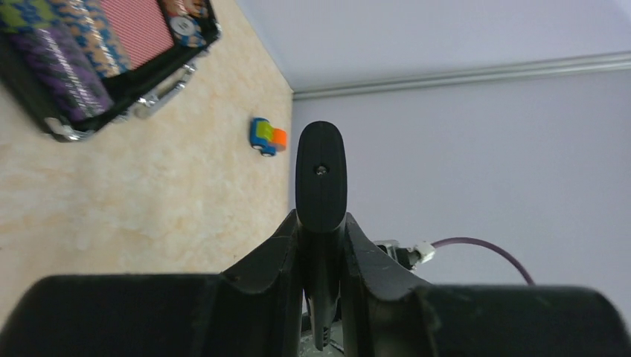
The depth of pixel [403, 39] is 748 mm.
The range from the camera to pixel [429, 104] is 892 mm.
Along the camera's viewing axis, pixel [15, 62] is 220 mm out.
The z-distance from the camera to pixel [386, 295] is 63 mm.
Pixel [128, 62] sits 293 mm from the camera.
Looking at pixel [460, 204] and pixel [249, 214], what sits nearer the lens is pixel [249, 214].
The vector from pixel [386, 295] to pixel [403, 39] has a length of 789 mm.
